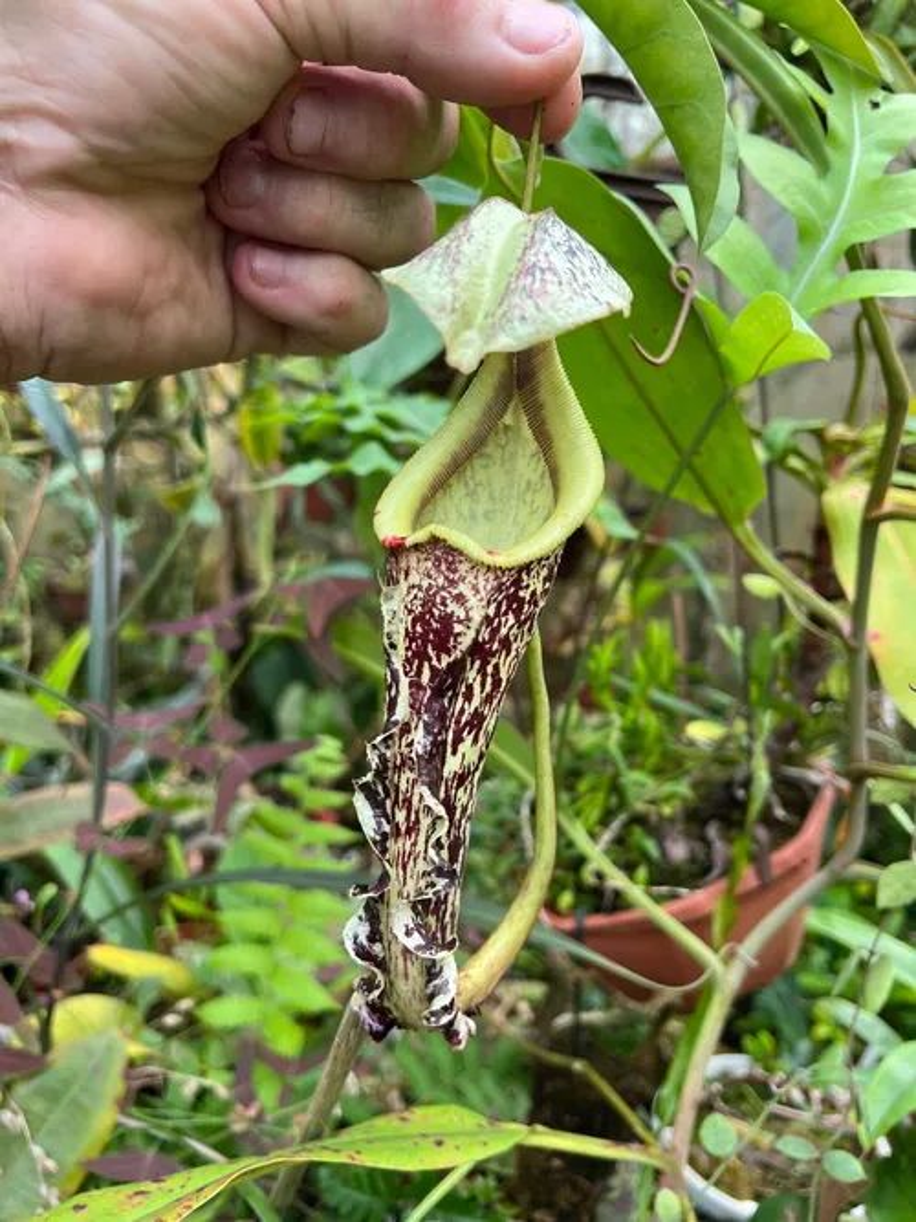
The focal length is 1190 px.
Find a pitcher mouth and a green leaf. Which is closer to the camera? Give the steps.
Pitcher mouth: at (501, 468), depth ≈ 27.6 cm
Green leaf: at (636, 387), depth ≈ 33.0 cm
Comparison: 27.6 < 33.0
Answer: pitcher mouth
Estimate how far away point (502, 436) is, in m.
0.274
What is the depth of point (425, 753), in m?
0.248
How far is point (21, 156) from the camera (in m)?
0.309
